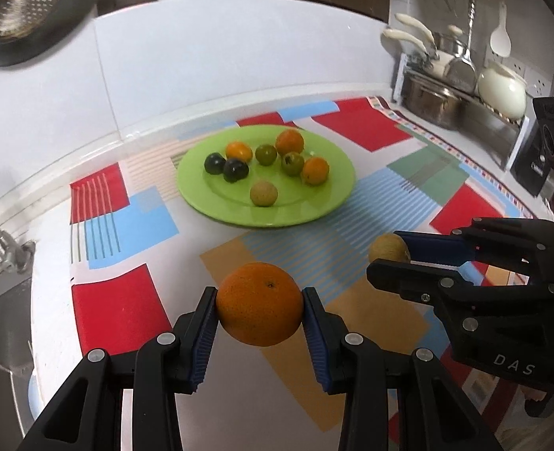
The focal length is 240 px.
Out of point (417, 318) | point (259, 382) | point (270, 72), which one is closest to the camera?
point (259, 382)

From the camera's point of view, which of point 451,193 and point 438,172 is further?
point 438,172

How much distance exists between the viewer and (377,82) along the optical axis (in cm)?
55.3

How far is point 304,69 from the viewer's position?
41.4cm

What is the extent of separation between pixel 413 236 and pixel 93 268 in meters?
0.270

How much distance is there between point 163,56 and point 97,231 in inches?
10.06

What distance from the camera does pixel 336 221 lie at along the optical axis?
0.250 meters

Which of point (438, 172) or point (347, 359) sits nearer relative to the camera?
point (347, 359)

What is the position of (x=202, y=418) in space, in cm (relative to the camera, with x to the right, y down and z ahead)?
(-4.7, 12.8, 11.8)

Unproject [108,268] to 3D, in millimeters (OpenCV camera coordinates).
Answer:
(-163, 41, 192)

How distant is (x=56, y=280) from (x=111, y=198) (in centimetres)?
13.2

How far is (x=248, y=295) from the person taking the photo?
0.316ft

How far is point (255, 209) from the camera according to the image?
0.239 meters

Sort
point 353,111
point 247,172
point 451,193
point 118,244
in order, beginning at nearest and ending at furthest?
1. point 118,244
2. point 247,172
3. point 451,193
4. point 353,111

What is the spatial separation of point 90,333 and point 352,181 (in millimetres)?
305

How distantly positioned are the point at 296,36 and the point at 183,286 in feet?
1.470

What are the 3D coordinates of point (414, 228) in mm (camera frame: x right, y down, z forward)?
(159, 2, 249)

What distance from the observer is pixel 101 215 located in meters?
0.239

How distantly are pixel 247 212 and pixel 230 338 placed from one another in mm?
120

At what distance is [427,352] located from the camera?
2.53 inches

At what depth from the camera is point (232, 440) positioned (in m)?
0.110

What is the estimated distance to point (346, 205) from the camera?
0.269 m

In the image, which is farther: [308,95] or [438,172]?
[308,95]
